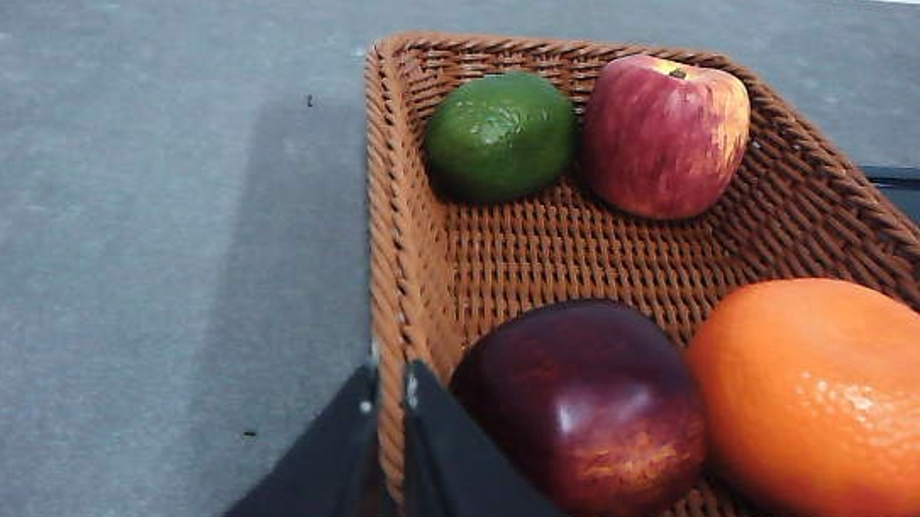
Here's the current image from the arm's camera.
If the wrist camera were aimed at the red-yellow apple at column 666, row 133, which way should it pan to aim at the green fruit at column 500, row 138, right or left? Left
Which direction, left or right, would the green fruit at column 500, row 138 need to go to end up on the other side of the orange at column 805, row 363 as seen by the camera? Right
If a flash went off at the camera, which object would its light reach last, the green fruit at column 500, row 138 or the orange at column 805, row 363? The green fruit
Suppose a robot drags the red-yellow apple a little to the right. Relative to the image, is that toward the centre or away from the centre? Away from the centre
Is the pixel column number of the orange at column 805, row 363 lower than that of the image's centre column? No
Suppose the orange at column 805, row 363 and the green fruit at column 500, row 138 were shifted, keeping their distances from the camera, so it looked straight through both. Which would be in front, the orange at column 805, row 363 or the green fruit at column 500, row 138? The orange
